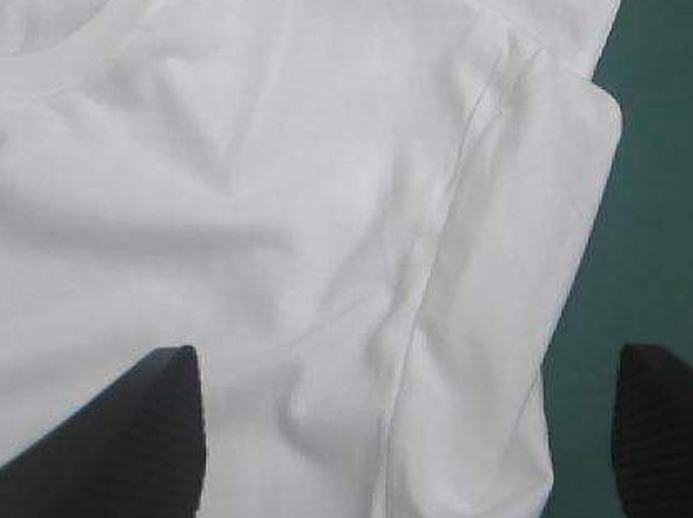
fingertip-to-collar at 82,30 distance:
29.7 cm
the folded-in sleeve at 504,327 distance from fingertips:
19.7 cm
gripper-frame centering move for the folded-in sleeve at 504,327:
4.0 cm to the right, then 8.8 cm down
